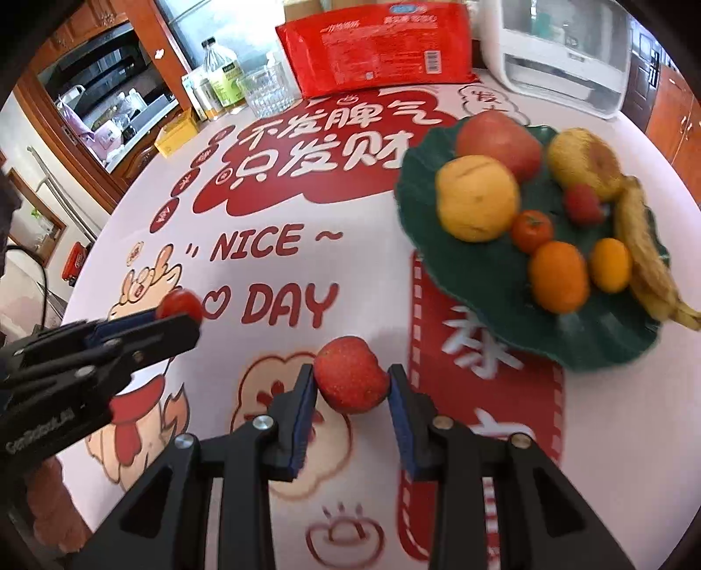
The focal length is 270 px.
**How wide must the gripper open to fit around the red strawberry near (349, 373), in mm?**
27 millimeters

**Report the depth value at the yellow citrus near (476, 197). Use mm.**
124 millimeters

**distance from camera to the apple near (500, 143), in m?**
0.133 meters

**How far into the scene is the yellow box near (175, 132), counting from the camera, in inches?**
15.6 inches

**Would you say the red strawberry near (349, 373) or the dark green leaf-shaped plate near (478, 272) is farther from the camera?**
The dark green leaf-shaped plate

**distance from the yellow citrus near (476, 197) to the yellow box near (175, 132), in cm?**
60.7 centimeters

